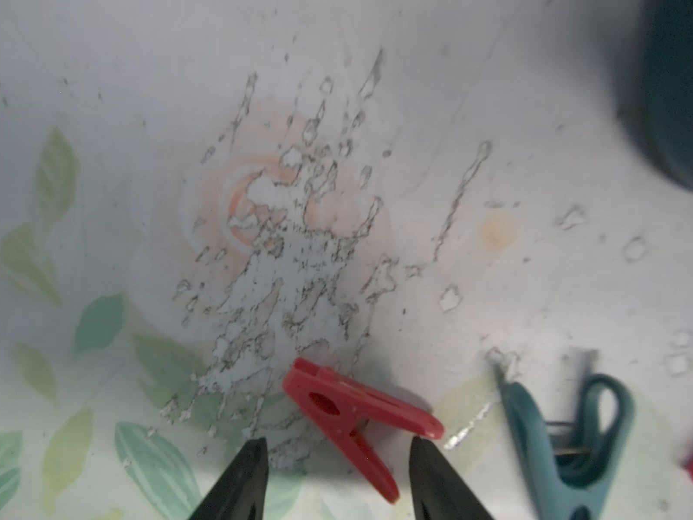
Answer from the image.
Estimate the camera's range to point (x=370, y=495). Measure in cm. 10.4
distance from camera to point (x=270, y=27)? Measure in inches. 4.0
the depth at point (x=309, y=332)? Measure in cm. 10.4
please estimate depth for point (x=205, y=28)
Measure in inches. 4.0
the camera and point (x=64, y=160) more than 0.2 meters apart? Nope.
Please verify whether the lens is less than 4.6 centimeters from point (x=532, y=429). Nope.
